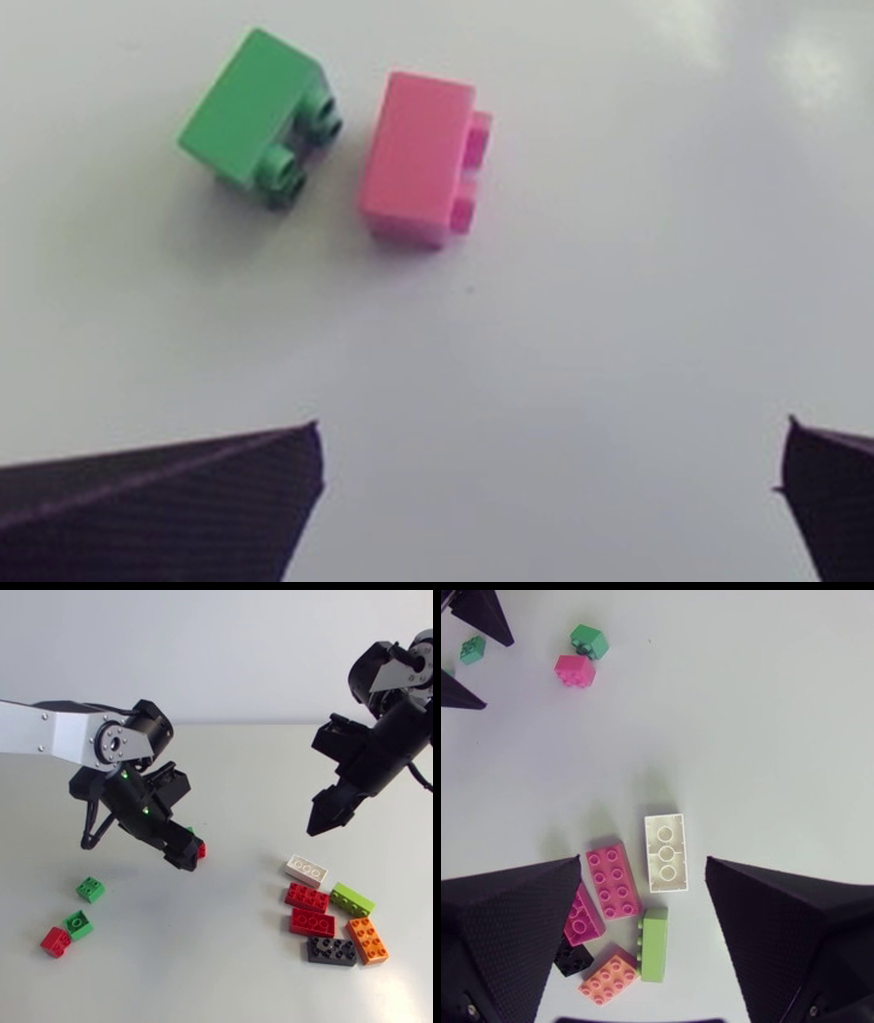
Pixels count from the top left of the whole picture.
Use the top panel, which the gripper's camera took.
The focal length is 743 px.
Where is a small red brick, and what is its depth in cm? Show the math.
Location: (422, 158)
Endpoints: (370, 151), (472, 170)
Apparent span = √((472 − 370)² + (170 − 151)²) = 104 px
Actual span ≈ 2.2 cm
Depth = focal length × actual span ÷ apparent span = 743 × 2.2 ÷ 104 = 15.7 cm
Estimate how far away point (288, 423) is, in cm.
16.9
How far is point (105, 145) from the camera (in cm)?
17.0
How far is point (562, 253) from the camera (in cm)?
18.5
